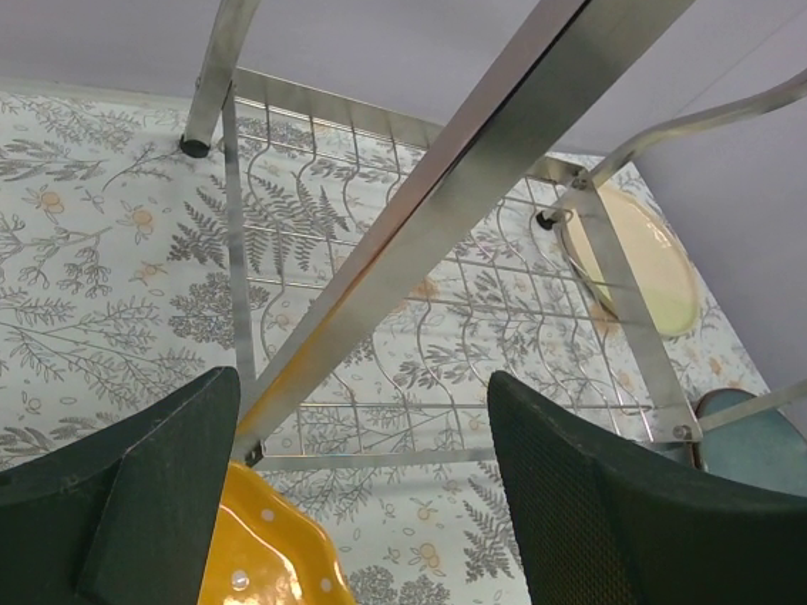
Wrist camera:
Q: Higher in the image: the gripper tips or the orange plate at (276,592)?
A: the gripper tips
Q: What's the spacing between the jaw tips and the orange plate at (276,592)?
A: 15.8 cm
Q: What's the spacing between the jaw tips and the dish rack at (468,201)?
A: 5.5 cm
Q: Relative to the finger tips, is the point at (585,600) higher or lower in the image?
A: lower
